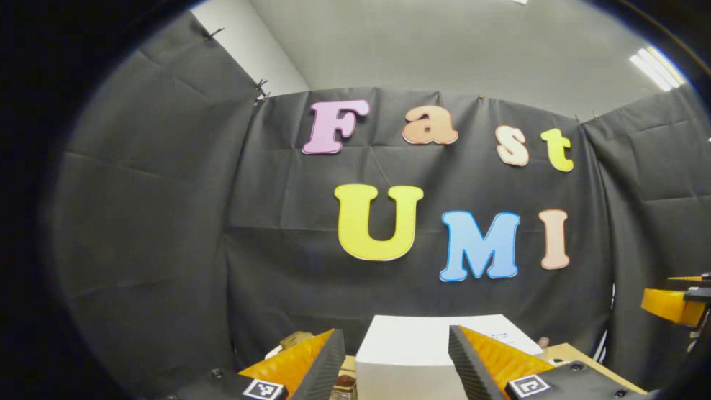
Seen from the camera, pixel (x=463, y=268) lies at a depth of 768 mm.
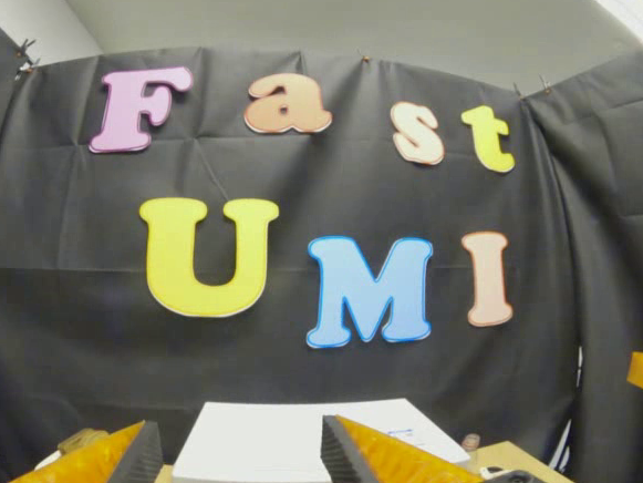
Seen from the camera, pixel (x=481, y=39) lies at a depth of 1746 mm.
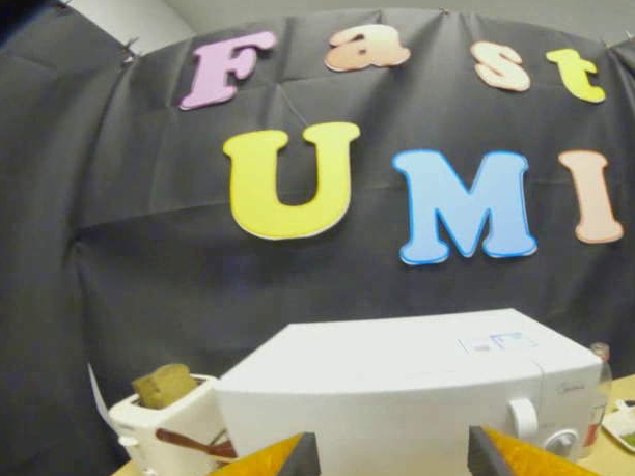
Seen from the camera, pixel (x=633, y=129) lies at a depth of 668 mm.
